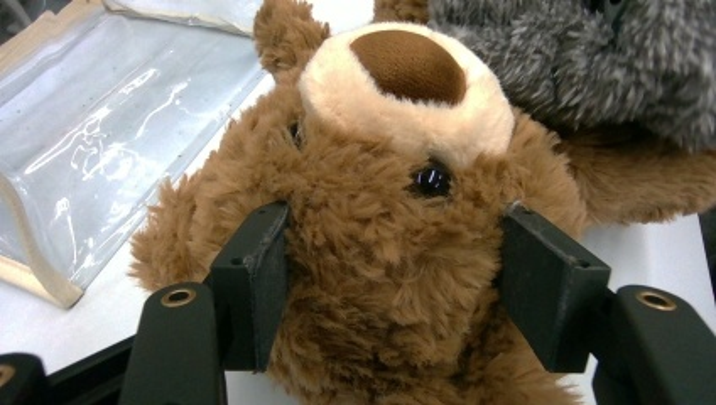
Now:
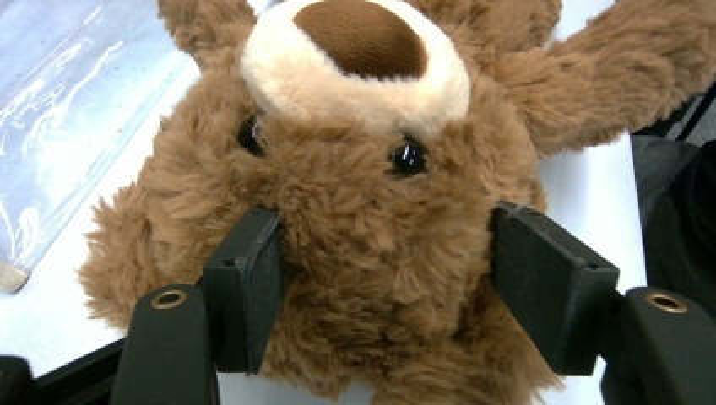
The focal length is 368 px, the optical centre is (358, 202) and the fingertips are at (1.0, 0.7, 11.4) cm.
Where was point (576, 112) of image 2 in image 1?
[640, 182]
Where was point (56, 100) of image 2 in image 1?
[124, 124]
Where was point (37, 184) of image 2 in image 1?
[99, 202]
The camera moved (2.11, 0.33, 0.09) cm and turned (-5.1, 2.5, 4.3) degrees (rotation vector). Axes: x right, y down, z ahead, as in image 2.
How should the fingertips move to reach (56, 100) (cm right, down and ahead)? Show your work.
In image 1: (124, 124)
Lens distortion: small
With the camera's turn undone = (124, 124) rotated by (5.1, -2.5, -4.3) degrees = (89, 106)
Disparity in x = 89 − 56 = 33 px
Pixels from centre = 89 − 358 = -269 px
Depth = (focal length × move right − pixels from centre × move ahead) / disparity = (368 × 2.11 − (-269) × 0.09) / 33 = (776.48 − (-24.21)) / 33 = 800.69 / 33 = 24.3 cm
Right of the camera ≈ -20.2 cm
Down from the camera ≈ -6.8 cm
Offset = (right, down, depth) − fingertips = (-20.2, -6.8, 24.3) − (1.0, 0.7, 11.4) = (-21.2, -7.5, 12.9) cm
Between the fingers? no
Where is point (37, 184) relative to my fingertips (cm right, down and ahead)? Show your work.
In image 1: (99, 202)
Lens distortion: small
With the camera's turn undone = (99, 202) rotated by (5.1, -2.5, -4.3) degrees = (73, 189)
Disparity in x = 73 − 37 = 36 px
Pixels from centre = 73 − 358 = -285 px
Depth = (focal length × move right − pixels from centre × move ahead) / disparity = (368 × 2.11 − (-285) × 0.09) / 36 = (776.48 − (-25.65)) / 36 = 802.13 / 36 = 22.3 cm
Right of the camera = (x − centre x) × depth / focal length = (37 − 358) × 22.3 / 368 = -19.5 cm
Down from the camera = (y − centre y) × depth / focal length = (184 − 202) × 22.3 / 368 = -1.1 cm
Offset = (right, down, depth) − fingertips = (-19.5, -1.1, 22.3) − (1.0, 0.7, 11.4) = (-20.5, -1.8, 10.9) cm
Between the fingers? no
